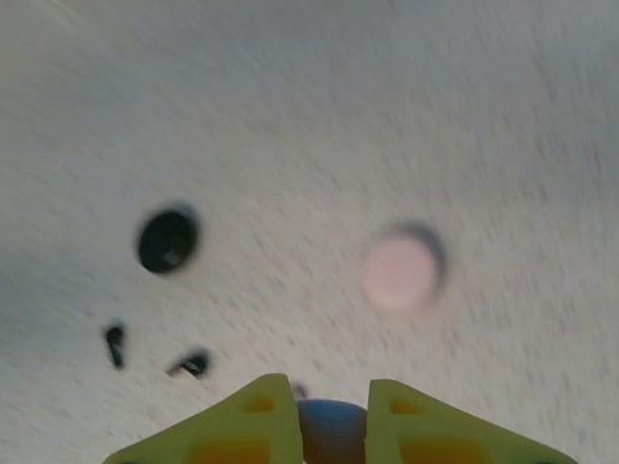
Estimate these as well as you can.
The pale earbud @ (332, 439) closer than 0.17 m to the lens? Answer yes or no.
=> Yes.
What's the depth to the point at (435, 116)? Use meters.
=> 0.343
Depth order question: does the point at (546, 271) come after the point at (130, 56) going away from the camera? Answer yes or no.
=> No.
The pink case @ (404, 270) — depth? Use meters.
=> 0.305
